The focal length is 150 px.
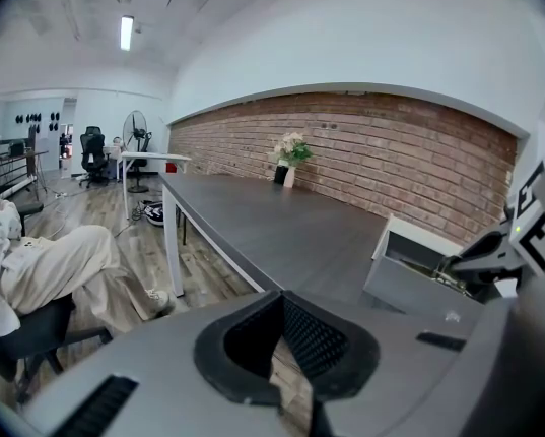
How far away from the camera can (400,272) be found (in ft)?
0.47

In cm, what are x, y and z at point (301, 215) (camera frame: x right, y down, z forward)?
(8.4, -0.7, 43.2)

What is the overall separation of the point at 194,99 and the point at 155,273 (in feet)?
8.14

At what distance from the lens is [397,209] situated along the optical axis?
66.9 cm

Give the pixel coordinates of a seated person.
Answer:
(43, 256)

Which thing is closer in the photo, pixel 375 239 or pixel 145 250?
pixel 375 239

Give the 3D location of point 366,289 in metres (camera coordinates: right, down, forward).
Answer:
(0.125, 0.095, 0.175)

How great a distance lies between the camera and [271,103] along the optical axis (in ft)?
3.66

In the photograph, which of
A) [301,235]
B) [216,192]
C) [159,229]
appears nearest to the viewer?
[301,235]

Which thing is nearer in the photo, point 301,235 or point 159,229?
point 301,235

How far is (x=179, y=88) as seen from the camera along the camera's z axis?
8.164 ft

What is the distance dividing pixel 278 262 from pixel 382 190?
0.80 metres

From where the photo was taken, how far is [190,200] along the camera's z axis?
35.5 centimetres

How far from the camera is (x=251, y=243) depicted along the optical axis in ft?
0.79

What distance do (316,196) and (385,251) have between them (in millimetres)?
663

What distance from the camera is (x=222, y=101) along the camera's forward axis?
1365 mm

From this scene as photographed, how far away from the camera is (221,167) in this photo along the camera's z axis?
171.1 centimetres

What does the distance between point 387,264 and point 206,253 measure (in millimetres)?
1429
